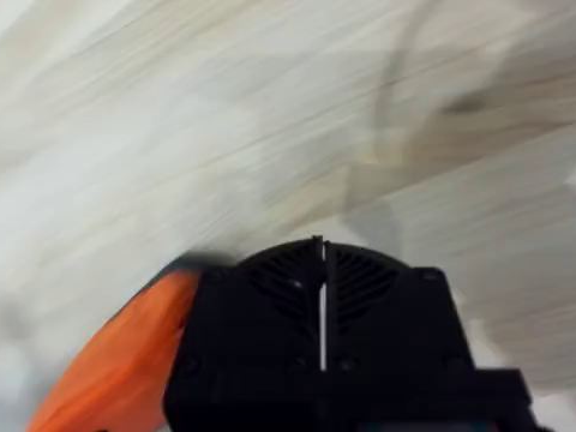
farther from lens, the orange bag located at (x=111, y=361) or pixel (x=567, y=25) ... The orange bag located at (x=111, y=361).
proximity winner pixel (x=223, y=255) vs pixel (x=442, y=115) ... Pixel (x=442, y=115).
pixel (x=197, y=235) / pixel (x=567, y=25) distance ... 25.8 centimetres.
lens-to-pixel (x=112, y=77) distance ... 32.7 centimetres.
